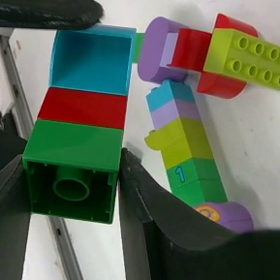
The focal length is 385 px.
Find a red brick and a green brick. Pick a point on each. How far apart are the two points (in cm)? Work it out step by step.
Red brick: pixel (85, 108), depth ≈ 14.2 cm
Green brick: pixel (73, 167), depth ≈ 13.1 cm
Difference in the image plane ≈ 2.1 cm
Depth difference = 14.2 - 13.1 = 1.1 cm
Straight-line distance = √(difference in the image plane² + depth difference²) = √(2.1² + 1.1²) = 2.4 cm
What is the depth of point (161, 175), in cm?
38.5
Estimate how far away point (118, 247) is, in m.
0.422
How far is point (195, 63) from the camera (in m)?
0.302
